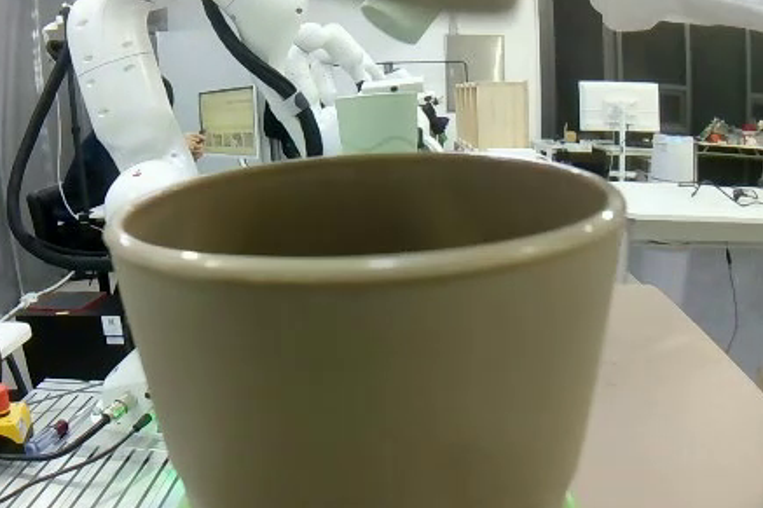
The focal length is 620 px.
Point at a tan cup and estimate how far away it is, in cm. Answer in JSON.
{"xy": [369, 330], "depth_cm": 6.0}
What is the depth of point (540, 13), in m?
5.543
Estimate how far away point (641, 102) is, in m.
4.605
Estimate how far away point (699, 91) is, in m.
5.653
